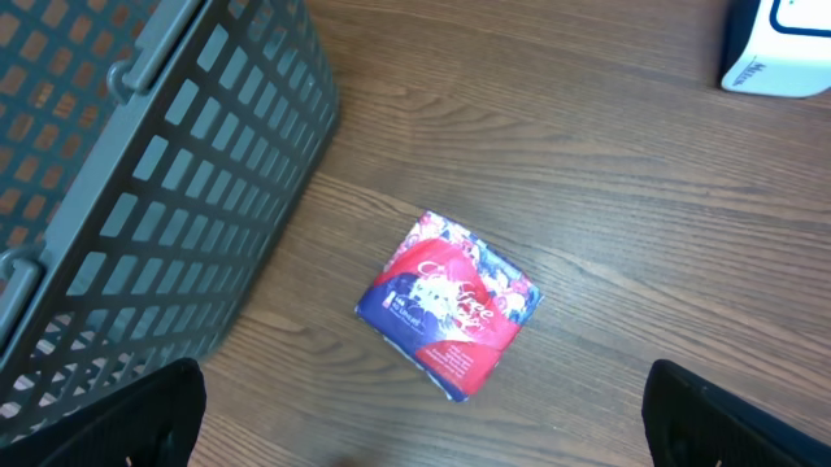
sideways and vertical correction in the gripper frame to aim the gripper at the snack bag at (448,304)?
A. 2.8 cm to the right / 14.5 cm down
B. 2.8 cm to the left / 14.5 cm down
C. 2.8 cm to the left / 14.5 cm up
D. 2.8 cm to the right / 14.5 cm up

A

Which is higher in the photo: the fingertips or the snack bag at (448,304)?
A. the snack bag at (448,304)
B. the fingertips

A

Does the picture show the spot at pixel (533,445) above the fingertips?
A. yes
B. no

B

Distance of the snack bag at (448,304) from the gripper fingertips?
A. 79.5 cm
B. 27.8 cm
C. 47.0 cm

B

